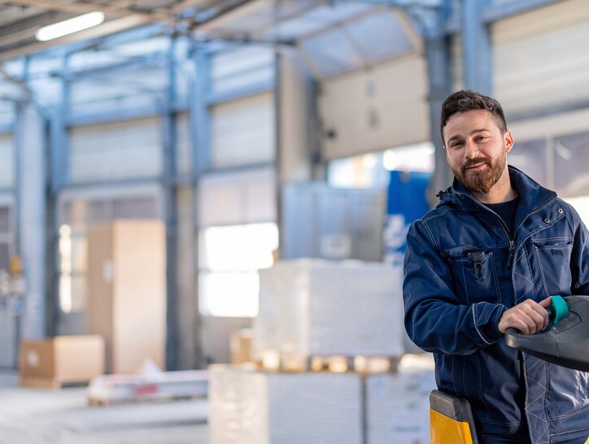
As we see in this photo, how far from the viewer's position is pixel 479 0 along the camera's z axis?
1036 cm

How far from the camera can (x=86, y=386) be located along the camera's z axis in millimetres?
14723

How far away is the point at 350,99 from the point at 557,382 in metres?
10.2

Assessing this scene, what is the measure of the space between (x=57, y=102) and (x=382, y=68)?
818 centimetres

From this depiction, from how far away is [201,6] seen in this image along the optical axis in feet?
36.1

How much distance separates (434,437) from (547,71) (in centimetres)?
756

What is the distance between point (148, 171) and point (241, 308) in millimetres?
3346

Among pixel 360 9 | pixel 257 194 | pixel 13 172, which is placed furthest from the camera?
pixel 13 172

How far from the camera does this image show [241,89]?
15177mm

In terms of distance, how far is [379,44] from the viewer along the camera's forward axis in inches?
465

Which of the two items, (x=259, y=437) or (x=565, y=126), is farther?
(x=565, y=126)

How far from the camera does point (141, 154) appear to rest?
1726cm

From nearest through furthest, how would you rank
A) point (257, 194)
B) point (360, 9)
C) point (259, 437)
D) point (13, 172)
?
point (259, 437) < point (360, 9) < point (257, 194) < point (13, 172)

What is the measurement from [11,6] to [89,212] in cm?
639

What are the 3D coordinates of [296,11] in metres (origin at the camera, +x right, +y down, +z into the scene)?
(0.03, -2.27, 11.21)

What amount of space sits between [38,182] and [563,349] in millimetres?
16482

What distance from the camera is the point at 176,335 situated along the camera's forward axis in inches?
636

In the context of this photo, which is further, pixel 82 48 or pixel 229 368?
pixel 82 48

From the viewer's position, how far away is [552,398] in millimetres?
2536

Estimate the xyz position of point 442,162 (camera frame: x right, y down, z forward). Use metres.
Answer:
(1.50, -0.60, 10.40)

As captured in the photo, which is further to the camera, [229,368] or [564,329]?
[229,368]

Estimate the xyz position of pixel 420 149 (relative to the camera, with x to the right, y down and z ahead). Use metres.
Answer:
(1.45, -0.83, 11.81)

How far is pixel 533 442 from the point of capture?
2476 millimetres
